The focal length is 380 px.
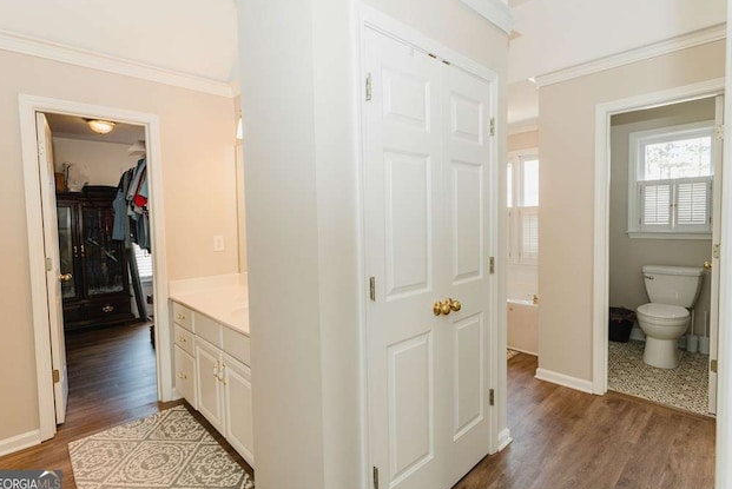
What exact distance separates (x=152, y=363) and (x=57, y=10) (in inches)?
118

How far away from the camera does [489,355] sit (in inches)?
84.0

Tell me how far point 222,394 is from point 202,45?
2447 mm

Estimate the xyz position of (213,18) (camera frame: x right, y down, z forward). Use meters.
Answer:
(-1.09, -1.62, 2.70)

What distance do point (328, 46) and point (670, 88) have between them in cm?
248

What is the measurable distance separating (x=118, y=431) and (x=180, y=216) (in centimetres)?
155

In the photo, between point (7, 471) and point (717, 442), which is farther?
point (7, 471)

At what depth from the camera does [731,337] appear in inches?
25.7

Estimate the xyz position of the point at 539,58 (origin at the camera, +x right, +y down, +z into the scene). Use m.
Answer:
(1.39, -1.50, 3.06)

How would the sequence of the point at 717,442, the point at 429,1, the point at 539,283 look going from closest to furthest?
the point at 717,442 → the point at 429,1 → the point at 539,283

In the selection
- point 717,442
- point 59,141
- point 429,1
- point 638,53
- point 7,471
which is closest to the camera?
point 717,442

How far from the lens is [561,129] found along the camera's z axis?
302cm

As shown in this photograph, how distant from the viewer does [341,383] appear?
1.41m

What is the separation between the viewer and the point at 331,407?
138 cm

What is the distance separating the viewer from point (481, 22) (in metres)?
2.03

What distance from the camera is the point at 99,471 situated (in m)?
2.13

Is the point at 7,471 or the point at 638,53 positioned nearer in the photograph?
the point at 7,471

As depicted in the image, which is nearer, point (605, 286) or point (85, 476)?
point (85, 476)

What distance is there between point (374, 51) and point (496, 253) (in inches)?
50.4

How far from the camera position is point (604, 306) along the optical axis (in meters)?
2.89

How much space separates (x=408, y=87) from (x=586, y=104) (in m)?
2.01

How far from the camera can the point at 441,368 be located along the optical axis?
181cm

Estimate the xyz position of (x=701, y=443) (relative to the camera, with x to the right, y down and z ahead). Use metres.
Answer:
(1.98, 1.17, 2.25)
